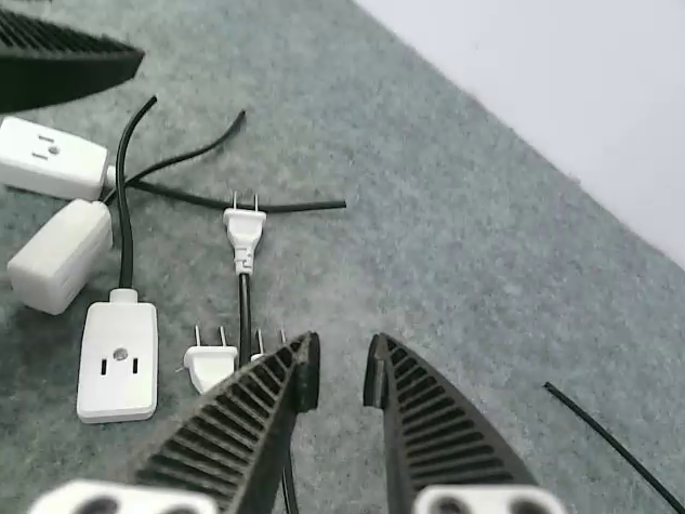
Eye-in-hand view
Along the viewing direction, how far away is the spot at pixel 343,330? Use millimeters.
272 millimeters
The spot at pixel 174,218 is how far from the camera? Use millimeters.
275 millimeters
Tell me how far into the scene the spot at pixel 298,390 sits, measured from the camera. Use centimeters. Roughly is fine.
12 centimeters
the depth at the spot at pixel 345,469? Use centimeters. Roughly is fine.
23 centimeters
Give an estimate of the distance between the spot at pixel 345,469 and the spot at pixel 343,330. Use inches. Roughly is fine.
3 inches
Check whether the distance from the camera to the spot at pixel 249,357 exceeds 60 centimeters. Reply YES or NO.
NO
